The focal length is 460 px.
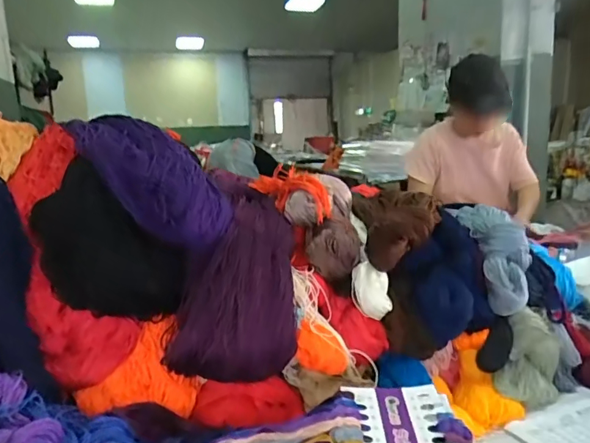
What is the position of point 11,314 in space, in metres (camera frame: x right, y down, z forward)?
(-0.282, 0.092, 0.460)

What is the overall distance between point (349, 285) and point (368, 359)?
9.0 centimetres

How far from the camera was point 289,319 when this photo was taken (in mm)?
513

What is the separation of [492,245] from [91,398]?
0.503 metres

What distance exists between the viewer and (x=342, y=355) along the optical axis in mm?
496

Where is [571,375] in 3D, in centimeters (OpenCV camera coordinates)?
(35.8, 20.0, 60.0)

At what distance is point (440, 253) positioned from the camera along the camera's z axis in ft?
1.977

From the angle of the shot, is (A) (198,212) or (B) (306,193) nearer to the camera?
(A) (198,212)

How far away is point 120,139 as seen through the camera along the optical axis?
564mm

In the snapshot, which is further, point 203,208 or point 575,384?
point 575,384

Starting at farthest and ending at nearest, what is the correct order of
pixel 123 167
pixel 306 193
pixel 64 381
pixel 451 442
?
pixel 306 193 > pixel 123 167 > pixel 64 381 > pixel 451 442

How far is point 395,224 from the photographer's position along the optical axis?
0.528 meters

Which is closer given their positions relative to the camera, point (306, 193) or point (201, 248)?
point (201, 248)

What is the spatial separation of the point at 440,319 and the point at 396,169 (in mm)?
2186

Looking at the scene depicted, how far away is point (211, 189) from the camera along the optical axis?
1.773 ft

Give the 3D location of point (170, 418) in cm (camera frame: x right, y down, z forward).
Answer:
(-12.2, 19.4, 45.5)

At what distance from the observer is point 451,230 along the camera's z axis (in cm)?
63.5

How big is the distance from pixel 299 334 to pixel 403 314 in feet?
0.410

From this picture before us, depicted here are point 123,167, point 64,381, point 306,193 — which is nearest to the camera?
point 64,381

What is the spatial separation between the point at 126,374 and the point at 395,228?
0.328 metres

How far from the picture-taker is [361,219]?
25.89 inches

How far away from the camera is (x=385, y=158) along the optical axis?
263.0 cm

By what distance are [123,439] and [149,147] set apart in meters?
0.317
